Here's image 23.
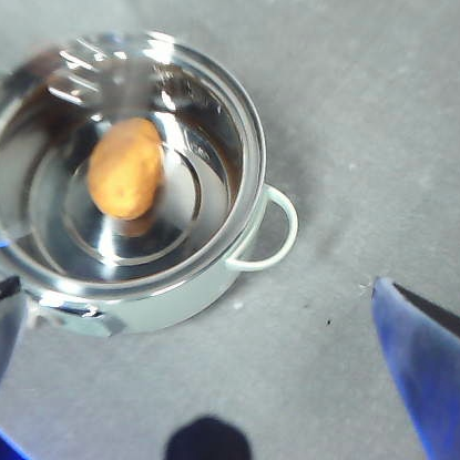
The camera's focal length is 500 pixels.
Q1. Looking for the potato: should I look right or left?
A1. left

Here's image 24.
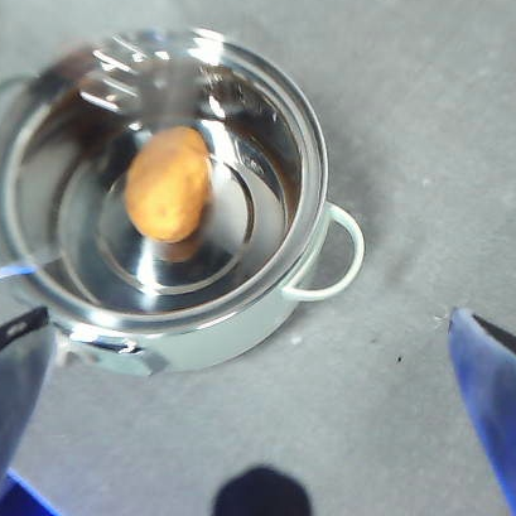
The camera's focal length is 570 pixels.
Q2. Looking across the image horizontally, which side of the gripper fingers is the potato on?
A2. left

